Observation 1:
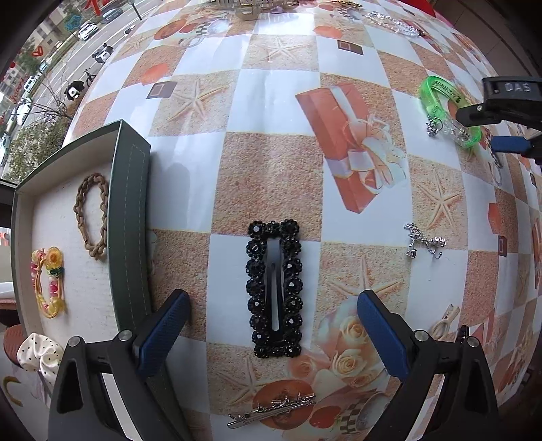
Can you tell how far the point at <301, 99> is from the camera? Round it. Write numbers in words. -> Twelve centimetres.
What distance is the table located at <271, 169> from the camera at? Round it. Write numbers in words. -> Twelve centimetres.
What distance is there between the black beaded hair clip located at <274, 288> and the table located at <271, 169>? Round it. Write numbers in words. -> Seven centimetres.
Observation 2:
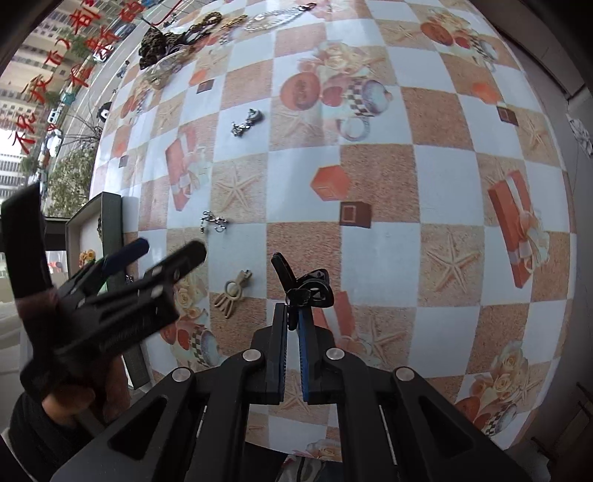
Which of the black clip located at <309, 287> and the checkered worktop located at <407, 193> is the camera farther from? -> The checkered worktop.
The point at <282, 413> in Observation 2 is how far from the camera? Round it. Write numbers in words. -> Nineteen centimetres.
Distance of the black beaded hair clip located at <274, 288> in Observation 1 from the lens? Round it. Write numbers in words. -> Eleven centimetres.
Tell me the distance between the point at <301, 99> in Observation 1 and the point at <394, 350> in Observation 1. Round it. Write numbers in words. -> Sixteen centimetres.
